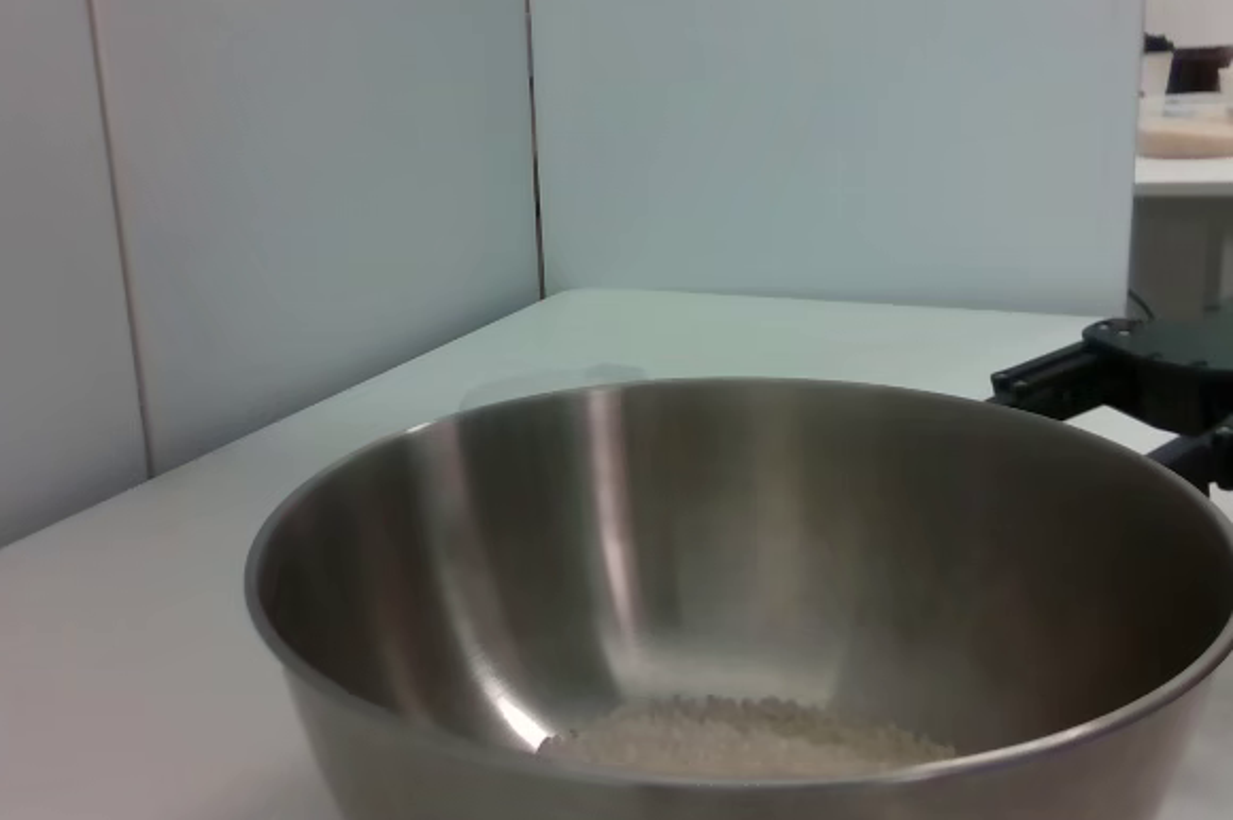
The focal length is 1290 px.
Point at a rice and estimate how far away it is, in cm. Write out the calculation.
Pixel: (745, 738)
Opposite edges: (551, 739), (930, 739)
Span in pixels = 930 − 551 = 379 px
True span ≈ 10.5 cm
Distance from the camera = focal length × true span ÷ span in pixels = 1290 × 10.5 ÷ 379 = 35.7 cm
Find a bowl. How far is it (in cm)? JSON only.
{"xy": [766, 536], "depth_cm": 39.9}
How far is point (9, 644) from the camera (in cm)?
45.5
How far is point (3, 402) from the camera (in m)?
0.55
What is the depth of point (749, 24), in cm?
85.8
